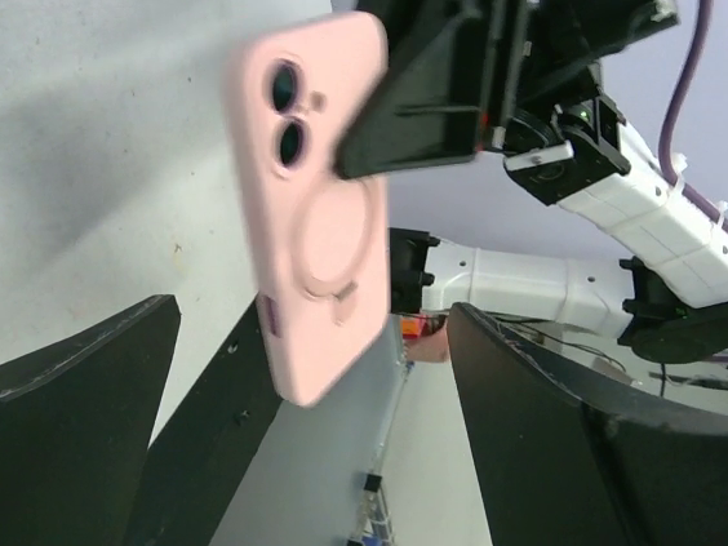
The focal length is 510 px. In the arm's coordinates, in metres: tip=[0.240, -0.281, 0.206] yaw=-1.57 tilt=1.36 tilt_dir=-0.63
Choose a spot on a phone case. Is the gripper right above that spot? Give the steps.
Phone case: pixel (313, 221)
Where the gripper would land: left of the picture
Error right in the picture ~ 0.030 m
Error up in the picture ~ 0.028 m
Picture right, in the arm's axes = (cos(yaw), sin(yaw)) = (cos(-1.57), sin(-1.57)) = (0.001, -1.000)
Picture up, in the arm's axes = (-sin(yaw), cos(yaw)) = (1.000, 0.001)
Move = error right * picture right + error up * picture up = 0.030 * (0.001, -1.000) + 0.028 * (1.000, 0.001) = (0.028, -0.030) m
New position = tip + move = (0.240, -0.281) + (0.028, -0.030) = (0.268, -0.311) m
Length of the move = sqrt(0.028**2 + (-0.030)**2) = 0.041 m
Lined up (within 0.02 m)? 0.041 >= 0.02, so no
